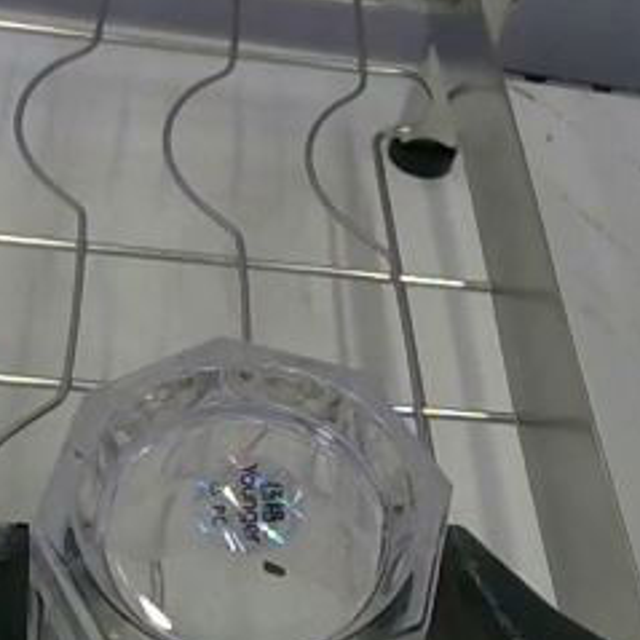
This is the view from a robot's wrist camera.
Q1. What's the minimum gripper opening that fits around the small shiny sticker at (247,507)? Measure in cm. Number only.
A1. 1.3

